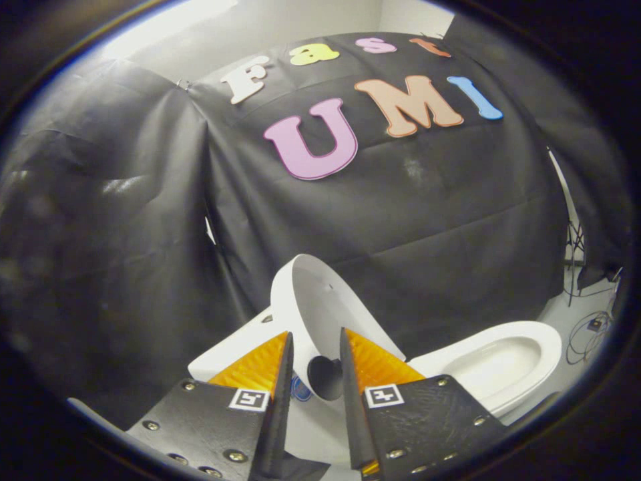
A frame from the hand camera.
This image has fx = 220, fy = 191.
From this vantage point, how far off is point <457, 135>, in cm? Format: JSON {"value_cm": 61.6}
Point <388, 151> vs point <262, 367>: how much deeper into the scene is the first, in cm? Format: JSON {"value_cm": 58.9}
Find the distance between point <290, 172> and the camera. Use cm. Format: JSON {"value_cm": 73.8}
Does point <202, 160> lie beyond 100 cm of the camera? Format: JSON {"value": false}
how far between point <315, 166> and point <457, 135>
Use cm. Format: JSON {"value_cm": 56.5}
